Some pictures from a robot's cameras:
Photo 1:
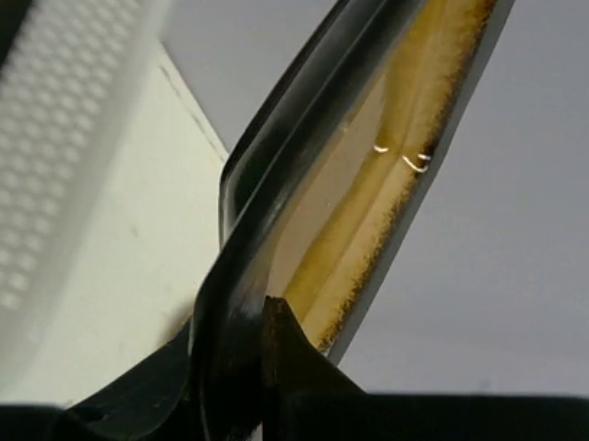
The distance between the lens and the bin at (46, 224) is 28.4 cm.
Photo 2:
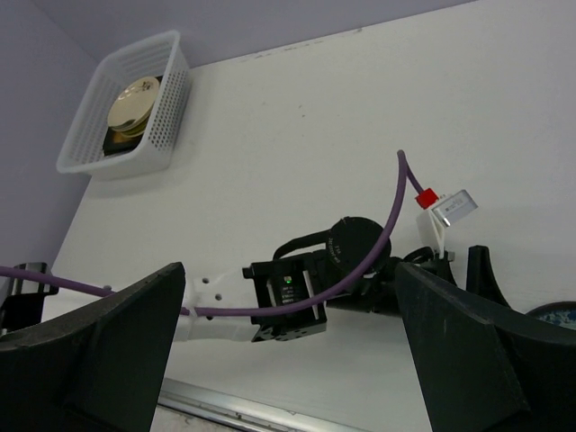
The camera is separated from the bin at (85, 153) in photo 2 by 80.9 cm.
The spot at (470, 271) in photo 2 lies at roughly 32.8 cm from the camera.
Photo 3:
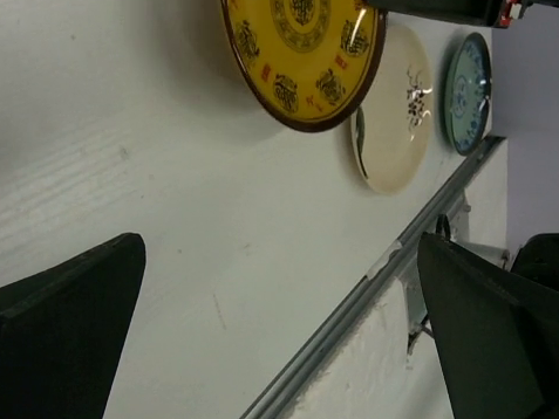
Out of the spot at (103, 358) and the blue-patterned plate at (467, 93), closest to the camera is the spot at (103, 358).
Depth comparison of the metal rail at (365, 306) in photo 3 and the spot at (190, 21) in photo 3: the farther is the metal rail at (365, 306) in photo 3.
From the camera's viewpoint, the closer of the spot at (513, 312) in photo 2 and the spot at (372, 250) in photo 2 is the spot at (513, 312) in photo 2.
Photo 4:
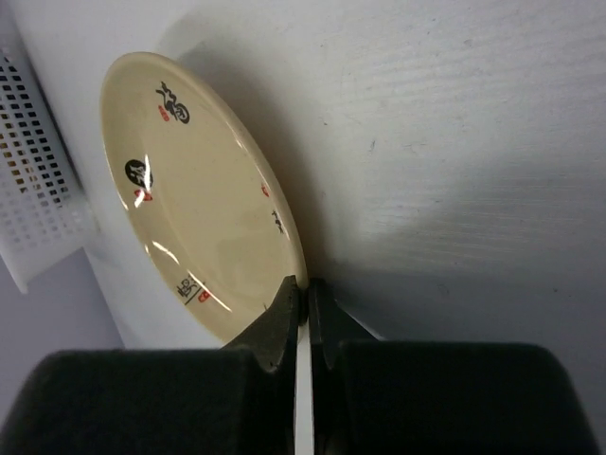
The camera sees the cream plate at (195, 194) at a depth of 18.7 cm.
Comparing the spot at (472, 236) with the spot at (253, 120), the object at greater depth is the spot at (253, 120).
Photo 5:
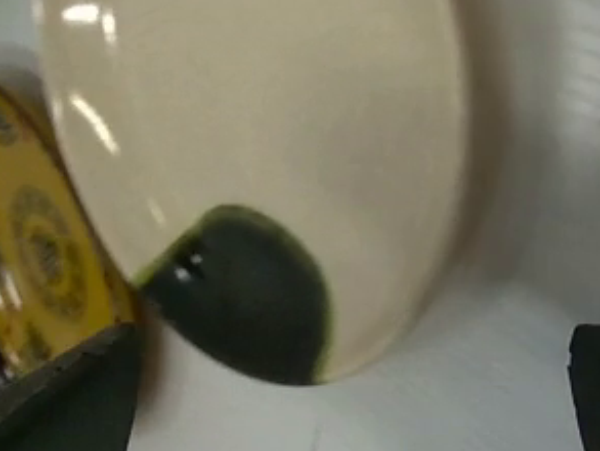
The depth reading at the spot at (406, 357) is 19.2 cm.
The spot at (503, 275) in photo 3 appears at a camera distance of 10.3 cm.
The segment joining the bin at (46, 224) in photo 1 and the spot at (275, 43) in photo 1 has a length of 27.6 cm.
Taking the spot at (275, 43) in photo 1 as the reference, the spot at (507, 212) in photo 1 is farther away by 12.9 cm.
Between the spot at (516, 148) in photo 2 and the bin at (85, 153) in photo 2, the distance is 85.1 cm.
